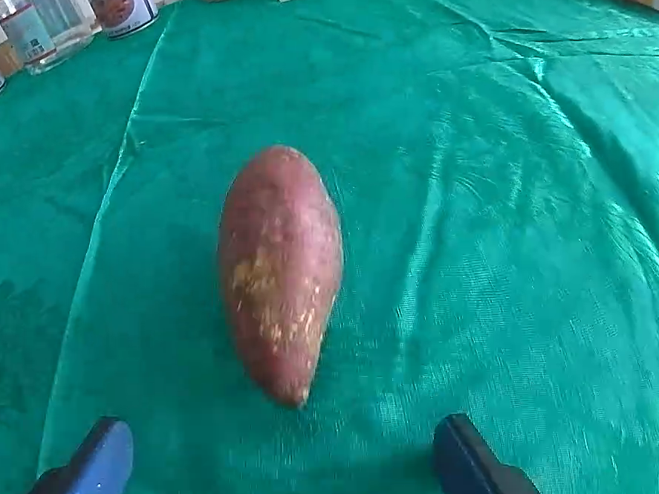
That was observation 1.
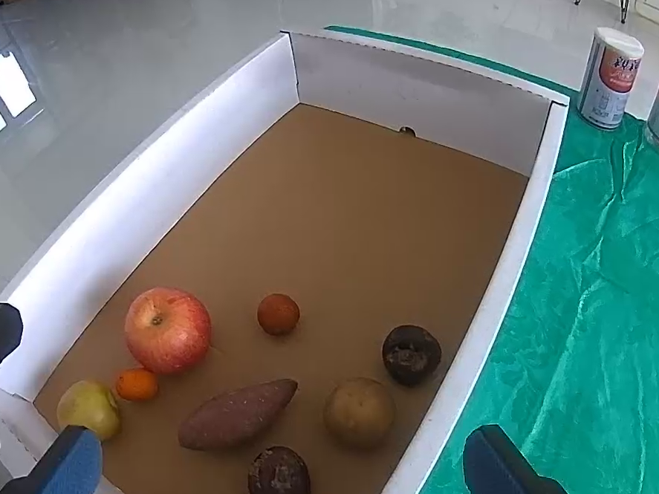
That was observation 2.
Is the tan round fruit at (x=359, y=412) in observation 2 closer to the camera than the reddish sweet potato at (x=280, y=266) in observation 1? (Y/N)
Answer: N
